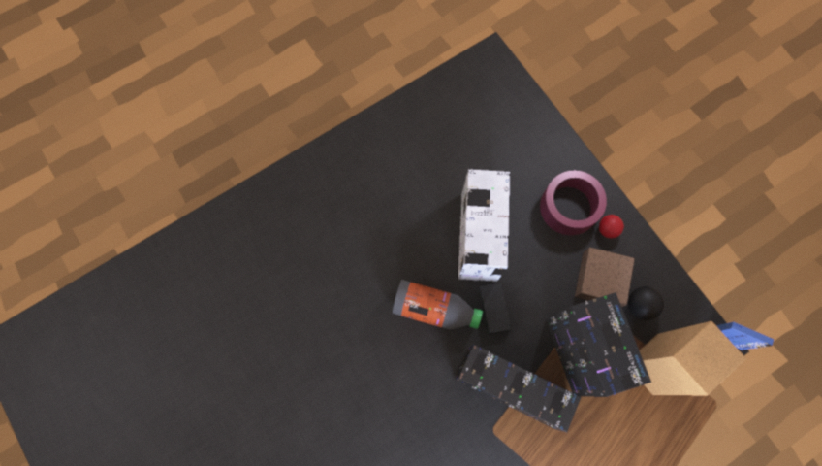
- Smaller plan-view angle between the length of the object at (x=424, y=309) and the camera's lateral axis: 16 degrees
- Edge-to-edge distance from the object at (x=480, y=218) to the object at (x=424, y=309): 0.033 m
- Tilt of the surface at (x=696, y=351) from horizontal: 0 degrees
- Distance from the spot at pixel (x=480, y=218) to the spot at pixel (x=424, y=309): 0.167 m
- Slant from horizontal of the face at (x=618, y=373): 0 degrees
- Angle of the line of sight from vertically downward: 15 degrees
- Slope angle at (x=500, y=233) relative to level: 0 degrees
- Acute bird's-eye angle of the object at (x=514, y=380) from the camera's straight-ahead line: 64 degrees
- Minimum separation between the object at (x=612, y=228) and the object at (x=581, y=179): 0.005 m
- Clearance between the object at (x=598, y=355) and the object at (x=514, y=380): 0.009 m
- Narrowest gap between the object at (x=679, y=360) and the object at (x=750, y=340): 0.060 m
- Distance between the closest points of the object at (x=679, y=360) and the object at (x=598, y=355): 0.034 m
